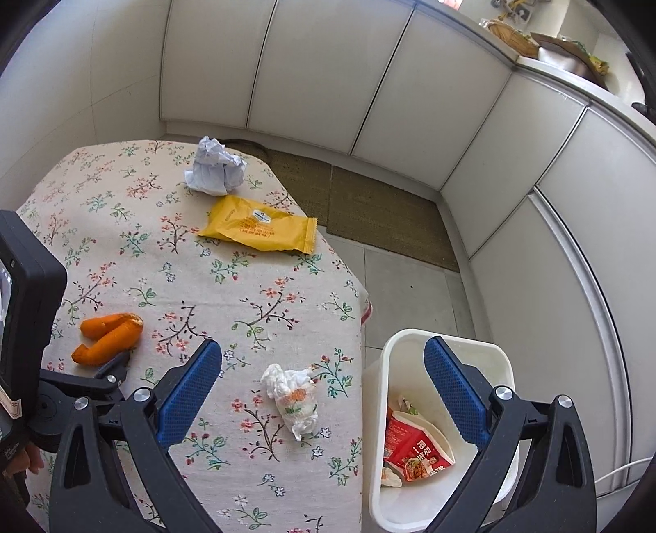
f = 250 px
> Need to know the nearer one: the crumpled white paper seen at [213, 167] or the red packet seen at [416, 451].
crumpled white paper
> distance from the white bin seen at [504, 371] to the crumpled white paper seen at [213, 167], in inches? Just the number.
18.8
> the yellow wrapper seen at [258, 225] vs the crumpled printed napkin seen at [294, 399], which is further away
yellow wrapper
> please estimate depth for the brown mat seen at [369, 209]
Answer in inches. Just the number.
32.8
